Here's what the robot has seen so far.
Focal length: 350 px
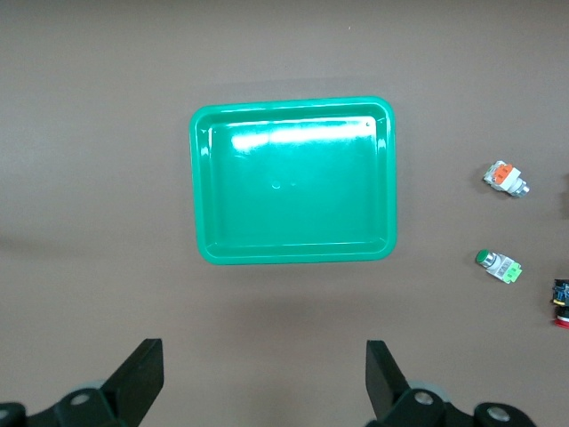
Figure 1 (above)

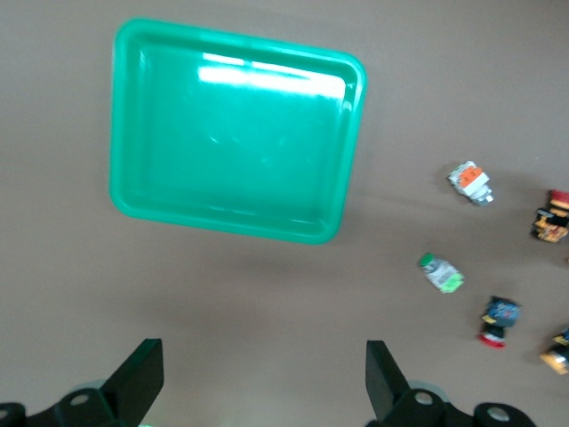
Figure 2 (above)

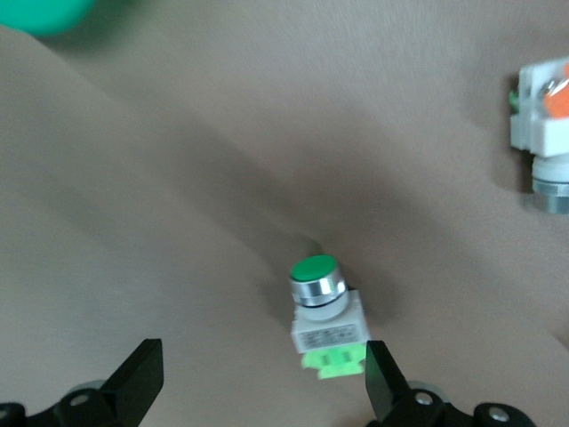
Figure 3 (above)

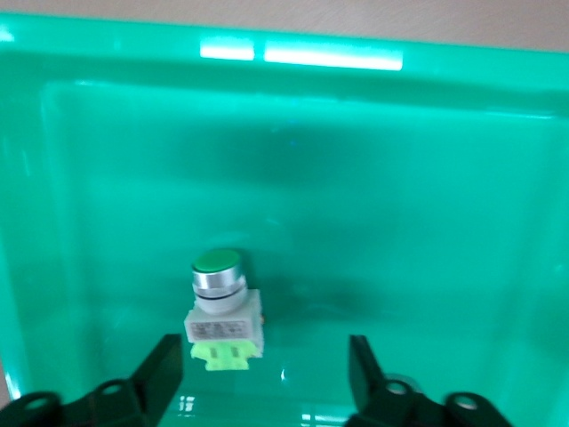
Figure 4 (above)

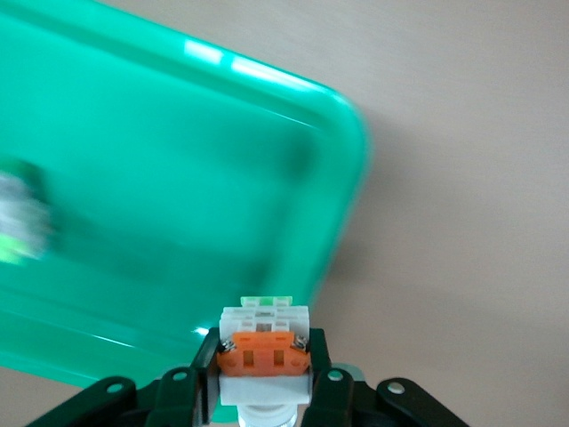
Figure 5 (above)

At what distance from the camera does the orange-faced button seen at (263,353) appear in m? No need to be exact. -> 0.13 metres
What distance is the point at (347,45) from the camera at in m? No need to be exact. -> 0.20 metres
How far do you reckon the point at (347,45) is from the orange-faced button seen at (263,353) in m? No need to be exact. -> 0.17 metres
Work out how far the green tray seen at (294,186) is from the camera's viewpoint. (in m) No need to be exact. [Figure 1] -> 0.59 metres
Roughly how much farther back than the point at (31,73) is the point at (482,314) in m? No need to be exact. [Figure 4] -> 0.05 metres
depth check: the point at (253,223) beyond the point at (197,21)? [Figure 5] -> Yes
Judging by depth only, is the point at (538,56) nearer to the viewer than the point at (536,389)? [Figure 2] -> Yes
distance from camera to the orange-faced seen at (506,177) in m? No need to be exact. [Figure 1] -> 0.55 metres
